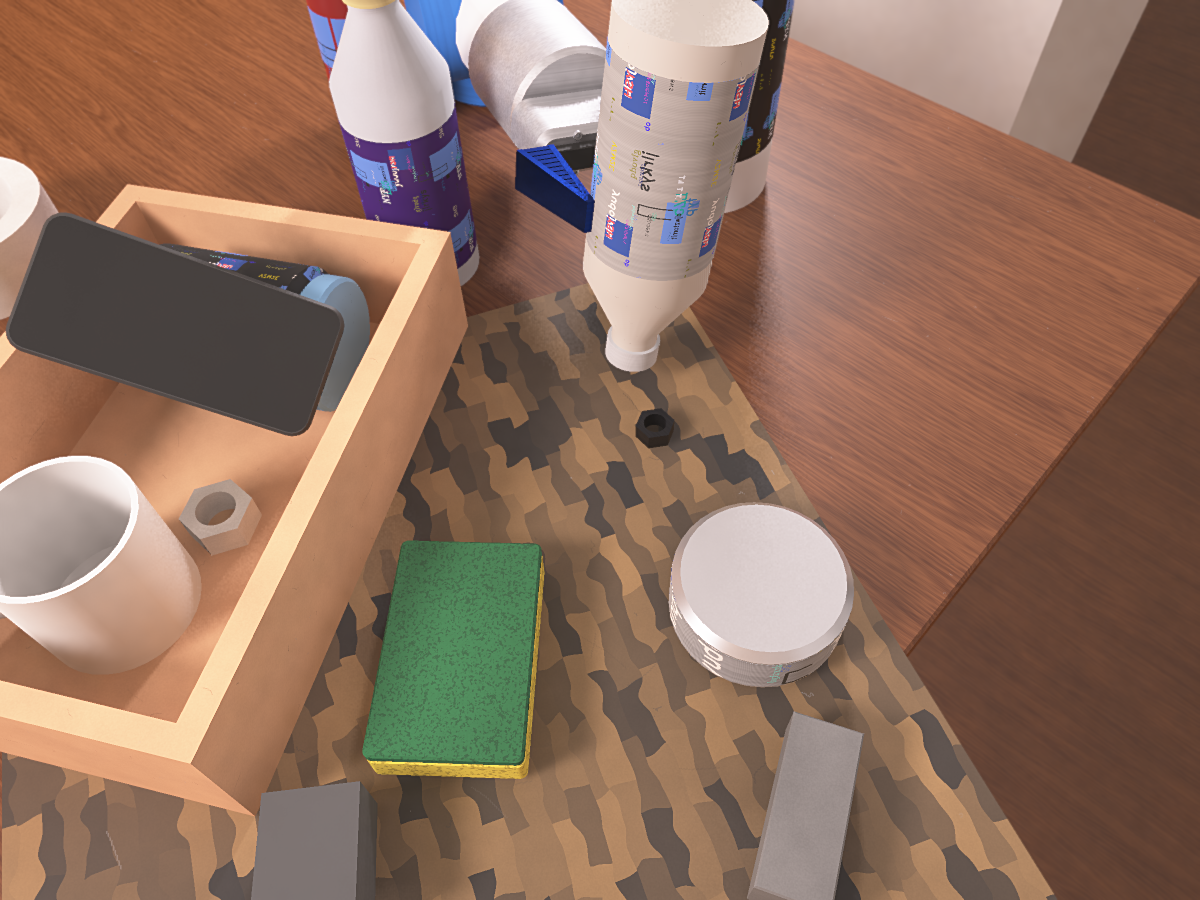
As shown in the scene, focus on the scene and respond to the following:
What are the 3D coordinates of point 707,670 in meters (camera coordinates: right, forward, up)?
(0.051, 0.436, -0.105)

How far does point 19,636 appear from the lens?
17.64 inches

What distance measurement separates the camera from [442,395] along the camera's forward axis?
0.537 metres

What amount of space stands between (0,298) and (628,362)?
0.397 metres

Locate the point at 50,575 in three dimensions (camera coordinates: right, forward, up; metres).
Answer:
(-0.271, 0.451, -0.062)

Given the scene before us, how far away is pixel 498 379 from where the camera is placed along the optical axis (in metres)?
0.544

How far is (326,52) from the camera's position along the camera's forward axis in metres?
0.623

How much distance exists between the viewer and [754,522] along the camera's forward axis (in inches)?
17.41

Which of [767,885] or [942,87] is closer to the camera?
[767,885]

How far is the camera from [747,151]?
23.40 inches

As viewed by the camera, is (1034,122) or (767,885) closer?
(767,885)

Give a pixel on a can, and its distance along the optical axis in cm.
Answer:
(759,594), 42.0 cm

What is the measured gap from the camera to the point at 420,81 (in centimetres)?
47.9

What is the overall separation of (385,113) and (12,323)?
20.7cm

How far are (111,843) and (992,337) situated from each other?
0.535 m

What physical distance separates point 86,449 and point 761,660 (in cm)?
38.8

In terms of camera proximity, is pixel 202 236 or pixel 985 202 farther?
pixel 985 202

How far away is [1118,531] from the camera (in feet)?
4.527

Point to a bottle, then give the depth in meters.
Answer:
(665, 159), 0.400 meters
